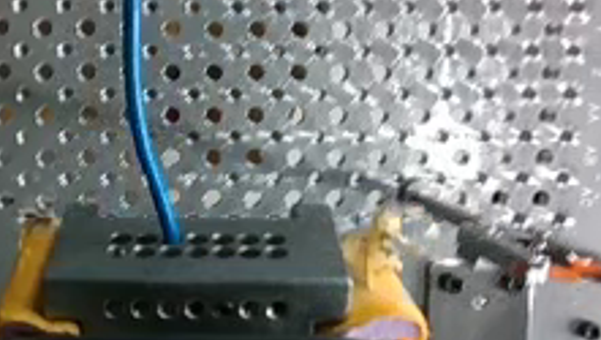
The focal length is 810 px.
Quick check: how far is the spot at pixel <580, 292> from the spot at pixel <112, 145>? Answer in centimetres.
It comes to 24.2 centimetres.
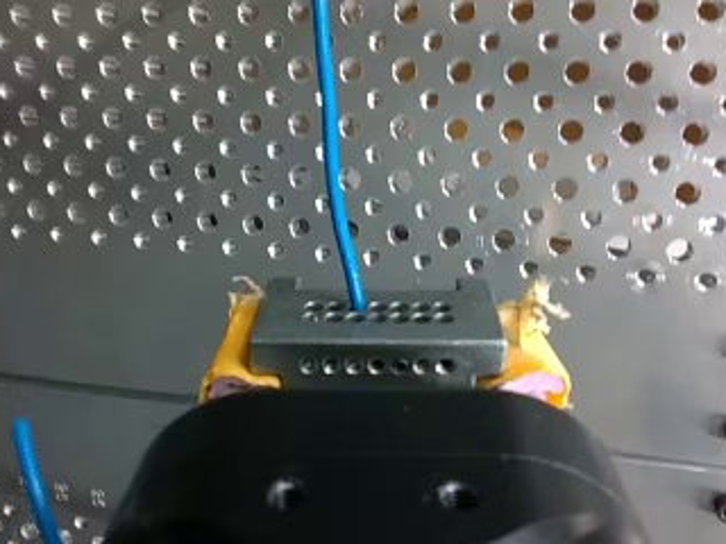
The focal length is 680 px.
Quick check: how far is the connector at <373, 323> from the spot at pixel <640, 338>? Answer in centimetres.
It comes to 16.1 centimetres.
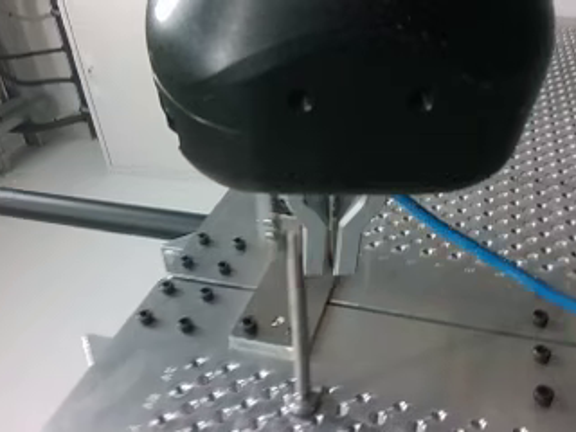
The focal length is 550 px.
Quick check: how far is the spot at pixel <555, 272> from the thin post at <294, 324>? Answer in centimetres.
It comes to 21.1 centimetres.
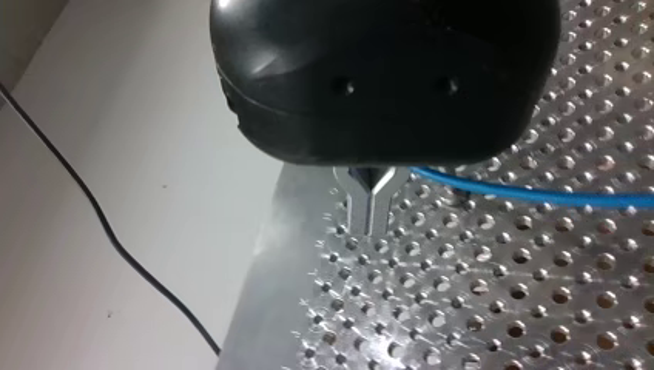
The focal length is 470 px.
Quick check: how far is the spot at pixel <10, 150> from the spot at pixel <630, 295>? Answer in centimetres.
It comes to 222.4 centimetres.
